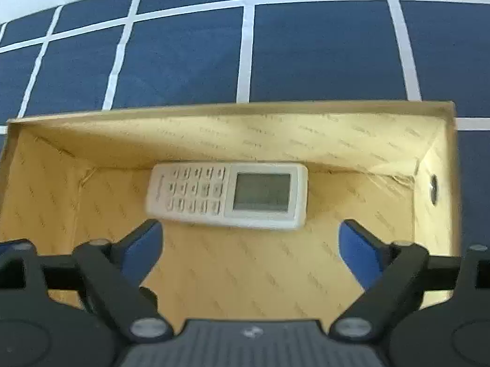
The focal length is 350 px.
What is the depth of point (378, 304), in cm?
6.3
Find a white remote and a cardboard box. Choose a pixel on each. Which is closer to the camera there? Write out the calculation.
White remote: pixel (256, 196), depth ≈ 25.6 cm
Cardboard box: pixel (71, 177), depth ≈ 31.0 cm
Compare the depths: 25.6 < 31.0
Closer to the camera: white remote
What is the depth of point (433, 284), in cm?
8.3
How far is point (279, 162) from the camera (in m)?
0.262
